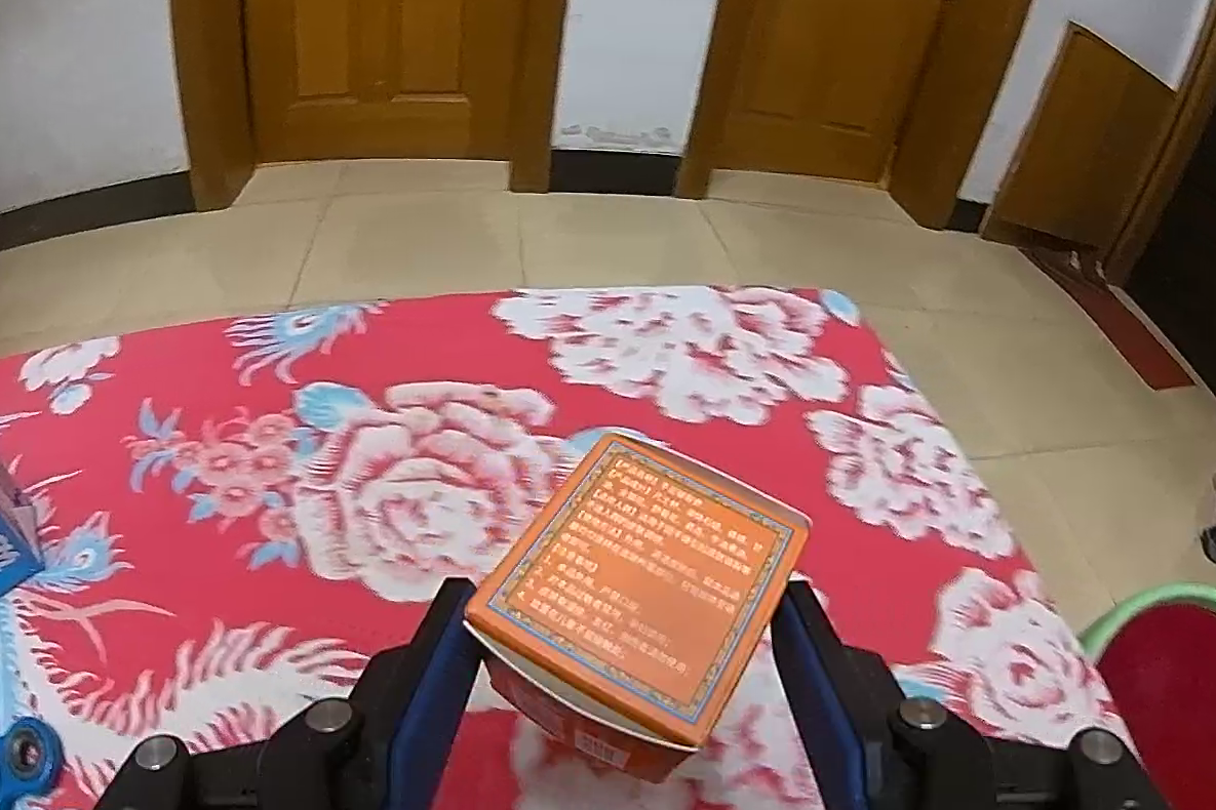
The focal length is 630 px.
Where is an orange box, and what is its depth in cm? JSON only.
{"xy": [620, 623], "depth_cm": 9.7}
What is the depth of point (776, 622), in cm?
11.3
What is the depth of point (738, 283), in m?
1.404
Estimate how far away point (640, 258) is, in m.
1.411
